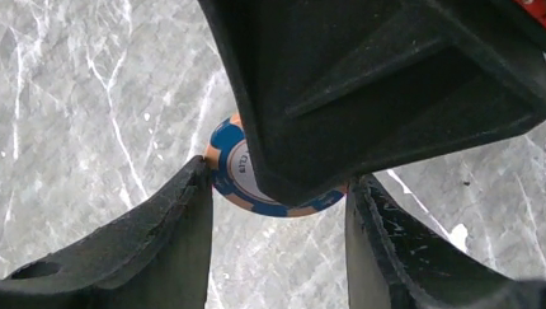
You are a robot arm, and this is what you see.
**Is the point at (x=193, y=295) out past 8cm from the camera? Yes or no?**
Yes.

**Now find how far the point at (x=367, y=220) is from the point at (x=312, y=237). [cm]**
~25.4cm.

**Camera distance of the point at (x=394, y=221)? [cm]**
~10.1cm.

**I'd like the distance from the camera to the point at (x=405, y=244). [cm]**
~9.0cm.

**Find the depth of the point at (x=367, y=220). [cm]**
~10.4cm.

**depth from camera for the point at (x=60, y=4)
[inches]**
~15.8in.

